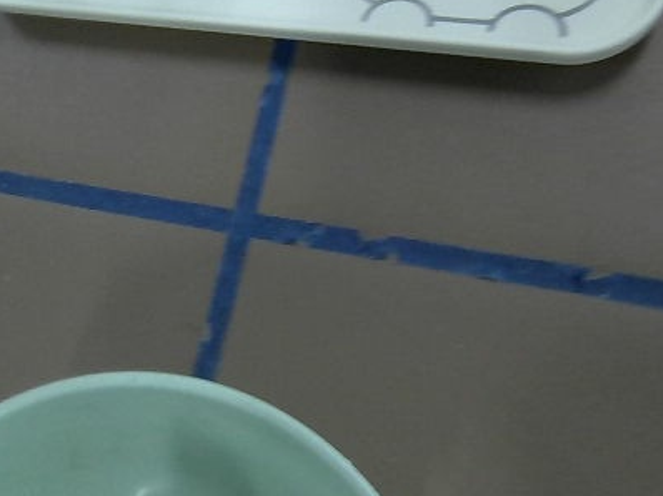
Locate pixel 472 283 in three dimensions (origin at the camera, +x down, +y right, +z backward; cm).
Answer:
(1.3, 4.9, -26.7)

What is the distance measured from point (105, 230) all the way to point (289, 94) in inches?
3.64

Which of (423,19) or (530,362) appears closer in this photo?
(530,362)

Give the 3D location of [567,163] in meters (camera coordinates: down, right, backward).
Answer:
(-0.030, 0.083, -0.268)

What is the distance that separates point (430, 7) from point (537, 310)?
124 mm

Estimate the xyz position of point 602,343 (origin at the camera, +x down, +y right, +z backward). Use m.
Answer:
(0.032, 0.089, -0.248)

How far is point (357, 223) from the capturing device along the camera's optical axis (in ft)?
0.94

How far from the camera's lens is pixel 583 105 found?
272 millimetres

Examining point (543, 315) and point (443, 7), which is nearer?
point (543, 315)

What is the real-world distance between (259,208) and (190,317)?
0.05m

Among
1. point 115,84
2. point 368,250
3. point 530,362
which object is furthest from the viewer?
point 115,84

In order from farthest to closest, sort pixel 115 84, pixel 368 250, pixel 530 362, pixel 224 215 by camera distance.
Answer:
1. pixel 115 84
2. pixel 224 215
3. pixel 368 250
4. pixel 530 362

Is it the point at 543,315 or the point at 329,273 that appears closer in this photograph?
the point at 543,315

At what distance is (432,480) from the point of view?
0.831 feet

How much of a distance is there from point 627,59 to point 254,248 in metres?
0.15

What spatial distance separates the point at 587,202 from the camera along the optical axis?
0.26 metres

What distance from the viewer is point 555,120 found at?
0.27 m

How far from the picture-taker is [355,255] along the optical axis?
28.4 centimetres

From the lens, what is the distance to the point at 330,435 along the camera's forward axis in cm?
26.9

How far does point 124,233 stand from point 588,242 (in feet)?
0.59

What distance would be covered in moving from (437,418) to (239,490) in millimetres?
88

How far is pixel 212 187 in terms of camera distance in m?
0.31

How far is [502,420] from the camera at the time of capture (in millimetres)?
251
